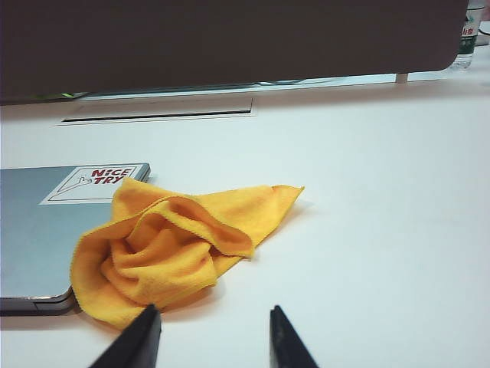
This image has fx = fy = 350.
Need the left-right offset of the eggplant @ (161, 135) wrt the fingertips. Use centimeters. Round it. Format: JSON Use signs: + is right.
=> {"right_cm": null}
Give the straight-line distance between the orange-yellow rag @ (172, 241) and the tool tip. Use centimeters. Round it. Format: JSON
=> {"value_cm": 22}
